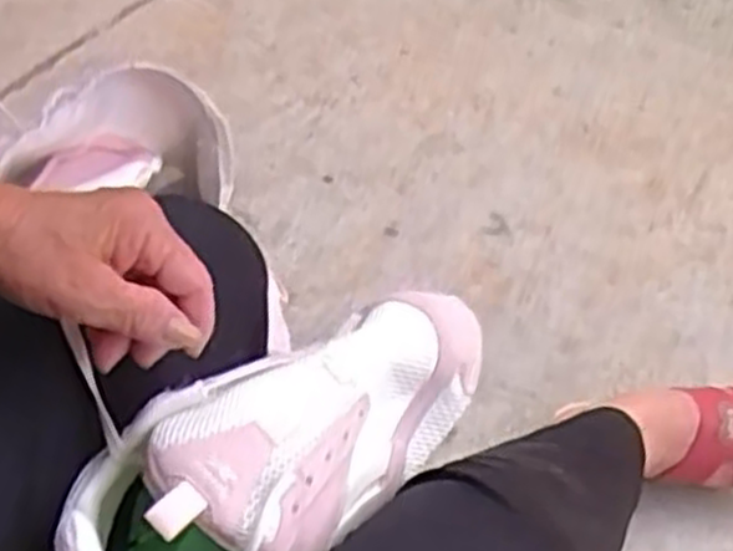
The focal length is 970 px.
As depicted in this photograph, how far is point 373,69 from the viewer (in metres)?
1.141

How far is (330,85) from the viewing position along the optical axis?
1.126 metres

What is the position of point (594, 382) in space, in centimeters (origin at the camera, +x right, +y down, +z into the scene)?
(21.6, 10.1, 91.5)

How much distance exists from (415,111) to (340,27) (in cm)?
16.7

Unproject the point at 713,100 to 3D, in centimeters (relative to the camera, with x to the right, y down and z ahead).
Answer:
(41.4, -20.9, 115.1)

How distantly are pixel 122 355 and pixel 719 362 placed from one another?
674 mm

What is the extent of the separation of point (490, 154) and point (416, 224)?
0.404 feet

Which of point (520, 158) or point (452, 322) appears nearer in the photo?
point (452, 322)

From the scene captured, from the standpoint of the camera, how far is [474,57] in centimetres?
114.9

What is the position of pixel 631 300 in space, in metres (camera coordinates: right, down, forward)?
(0.265, 0.025, 0.964)

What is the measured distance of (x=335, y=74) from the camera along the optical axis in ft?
3.727

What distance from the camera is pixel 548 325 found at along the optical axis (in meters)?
0.949

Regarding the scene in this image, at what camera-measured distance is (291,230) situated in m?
1.002

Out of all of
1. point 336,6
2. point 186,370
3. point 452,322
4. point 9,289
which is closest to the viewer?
point 9,289

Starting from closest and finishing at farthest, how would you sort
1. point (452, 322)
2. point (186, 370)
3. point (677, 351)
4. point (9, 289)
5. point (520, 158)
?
point (9, 289) → point (186, 370) → point (452, 322) → point (677, 351) → point (520, 158)

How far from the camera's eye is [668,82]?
1170 mm

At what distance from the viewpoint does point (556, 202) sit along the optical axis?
101.6cm

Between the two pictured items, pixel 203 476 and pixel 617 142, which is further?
pixel 617 142

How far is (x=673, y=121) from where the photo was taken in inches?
43.89

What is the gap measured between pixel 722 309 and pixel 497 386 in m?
0.249

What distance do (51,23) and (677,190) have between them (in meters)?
0.740

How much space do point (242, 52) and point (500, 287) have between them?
0.420 metres

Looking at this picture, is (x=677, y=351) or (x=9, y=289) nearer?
(x=9, y=289)
